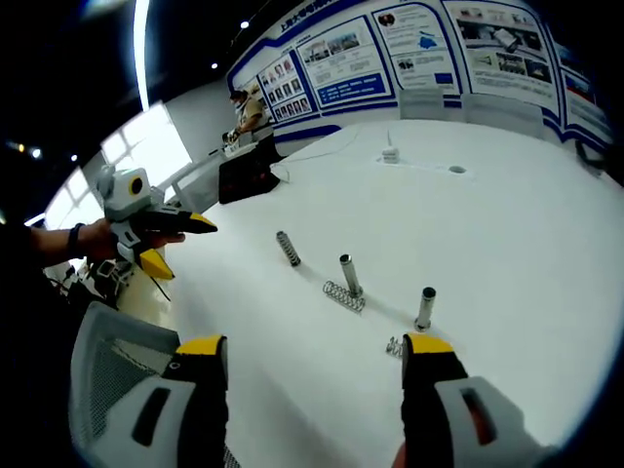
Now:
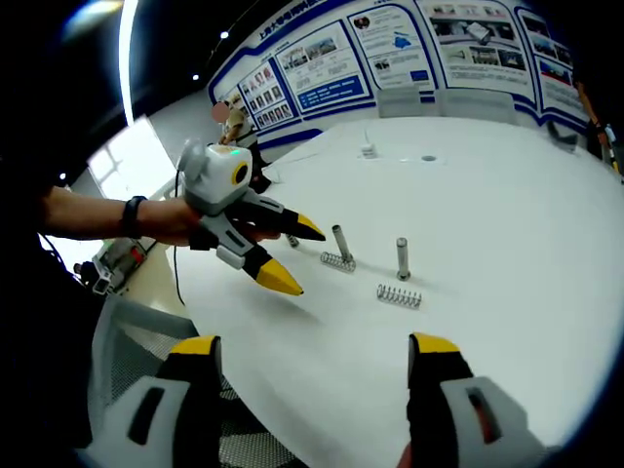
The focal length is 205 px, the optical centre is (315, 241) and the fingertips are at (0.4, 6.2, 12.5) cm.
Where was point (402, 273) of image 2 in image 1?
[420, 322]
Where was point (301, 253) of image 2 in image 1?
[301, 275]
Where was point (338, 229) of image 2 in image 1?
[348, 260]
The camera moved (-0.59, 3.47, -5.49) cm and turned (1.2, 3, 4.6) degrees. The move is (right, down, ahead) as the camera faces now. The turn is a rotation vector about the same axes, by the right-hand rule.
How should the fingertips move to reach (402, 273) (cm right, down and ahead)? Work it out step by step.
Same point in image 1: (420, 322)
Lens distortion: too large to triangulate
Depth by eye ≈ 22.3 cm
Right of the camera ≈ 10.1 cm
Down from the camera ≈ 3.7 cm
Offset = (right, down, depth) − fingertips = (10.1, 3.7, 22.3) − (0.4, 6.2, 12.5) = (9.7, -2.5, 9.8) cm
Would closing now pinch that exact spot? no
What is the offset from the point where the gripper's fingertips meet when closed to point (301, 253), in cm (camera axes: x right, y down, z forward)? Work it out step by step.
Same point in image 1: (301, 275)
Lens distortion: small
Corrected for the turn = (301, 275) rotated by (-1.2, -3, -4.6) degrees = (293, 281)
Parallax in y = 281 − 253 = 28 px
Pixels from centre = 281 − 241 = 40 px
Depth = (focal length × move down − pixels from centre × move ahead) ÷ parallax = (205 × 3.47 − 40 × (-5.49)) ÷ 28 = (711.35 − (-219.6)) ÷ 28 = 930.95 ÷ 28 = 33.2 cm
Right of the camera = (x − centre x) × depth ÷ focal length = (301 − 315) × 33.2 ÷ 205 = -2.3 cm
Down from the camera = (y − centre y) × depth ÷ focal length = (253 − 241) × 33.2 ÷ 205 = 1.9 cm
Offset = (right, down, depth) − fingertips = (-2.3, 1.9, 33.2) − (0.4, 6.2, 12.5) = (-2.7, -4.3, 20.7) cm
Would closing now pinch that exact spot? no
